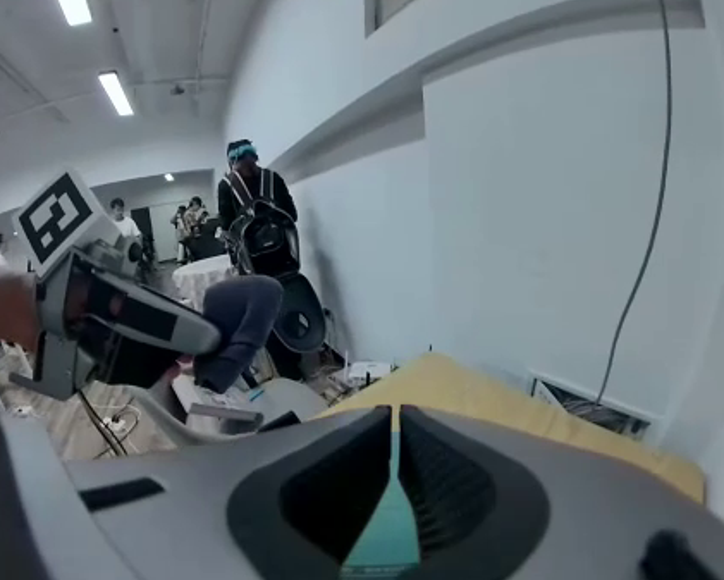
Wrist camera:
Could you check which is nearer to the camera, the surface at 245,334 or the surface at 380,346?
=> The surface at 245,334.
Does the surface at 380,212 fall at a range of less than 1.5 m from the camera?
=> Yes.
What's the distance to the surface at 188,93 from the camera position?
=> 2.88 m.
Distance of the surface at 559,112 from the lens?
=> 0.35 m.
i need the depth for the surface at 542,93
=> 0.36 m.
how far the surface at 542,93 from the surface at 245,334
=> 0.63 m.
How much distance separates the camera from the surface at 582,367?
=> 0.44 m.
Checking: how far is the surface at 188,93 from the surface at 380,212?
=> 4.03 m.
